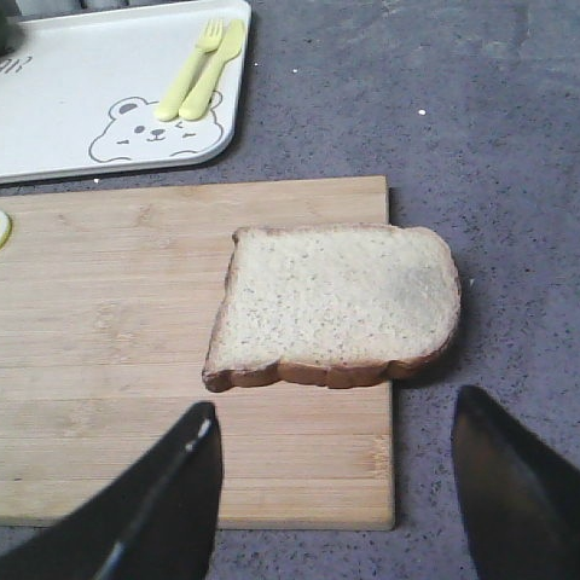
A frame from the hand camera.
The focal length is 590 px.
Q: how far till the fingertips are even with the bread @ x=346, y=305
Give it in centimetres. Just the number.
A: 21.0
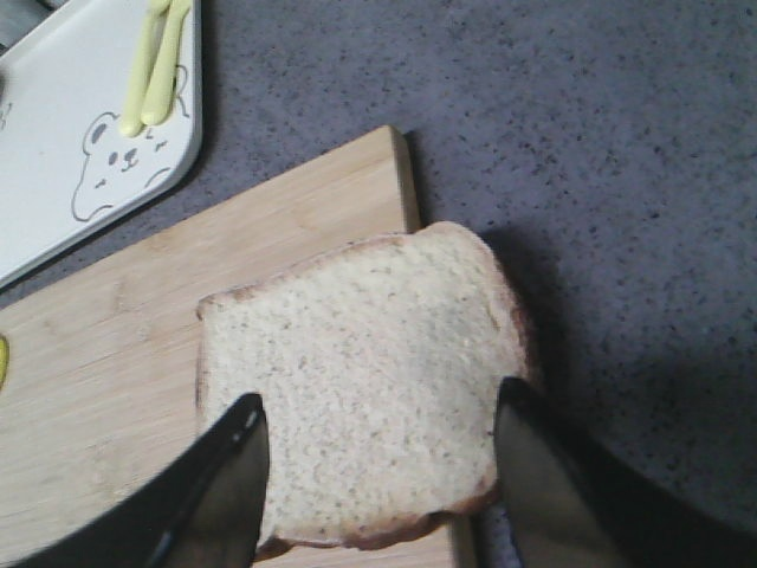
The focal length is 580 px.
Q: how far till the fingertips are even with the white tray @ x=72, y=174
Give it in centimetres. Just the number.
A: 31.9
